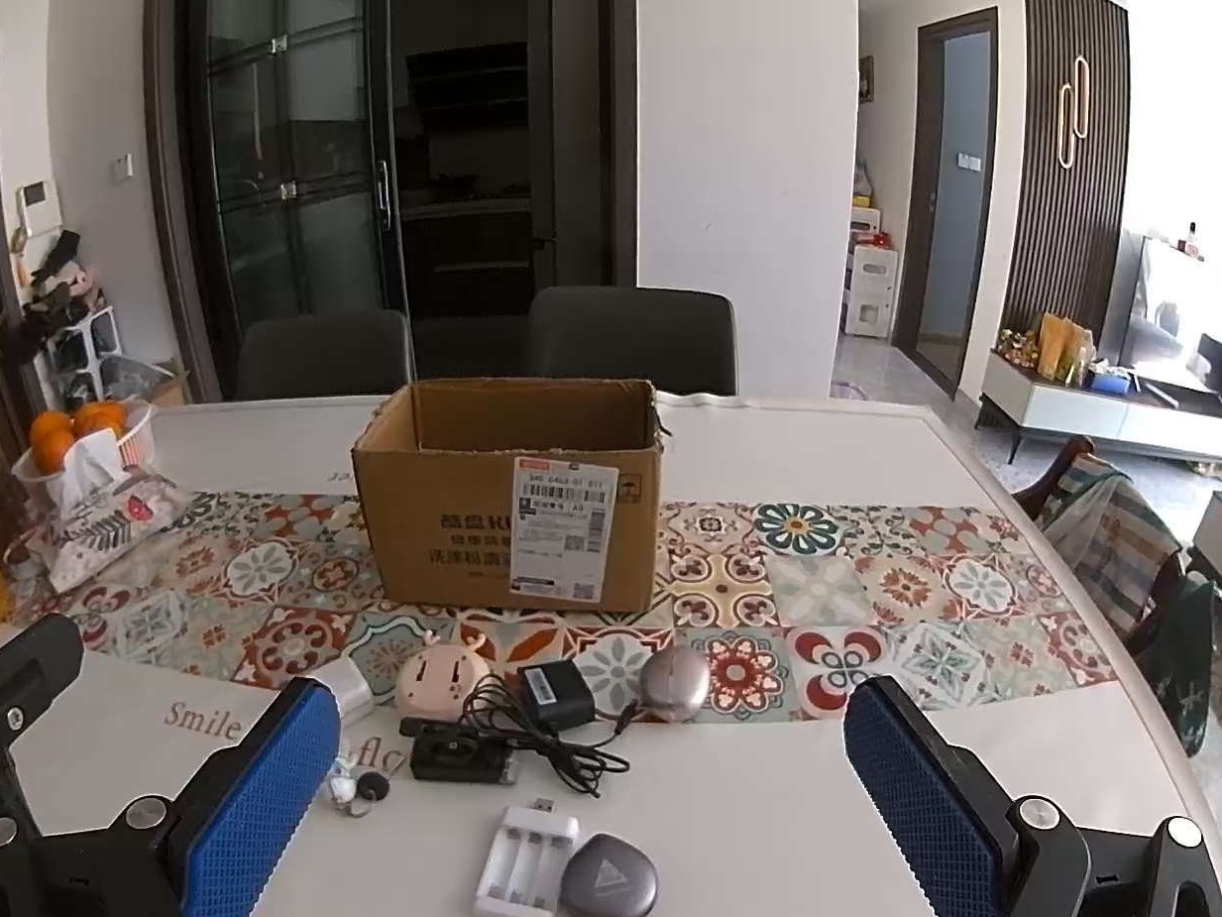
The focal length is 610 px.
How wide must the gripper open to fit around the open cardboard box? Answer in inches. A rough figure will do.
9 in
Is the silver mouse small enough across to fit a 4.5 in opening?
Yep
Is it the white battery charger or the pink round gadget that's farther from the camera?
The pink round gadget
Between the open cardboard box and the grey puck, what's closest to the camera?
The grey puck
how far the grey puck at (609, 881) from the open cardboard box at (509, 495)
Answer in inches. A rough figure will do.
11 in
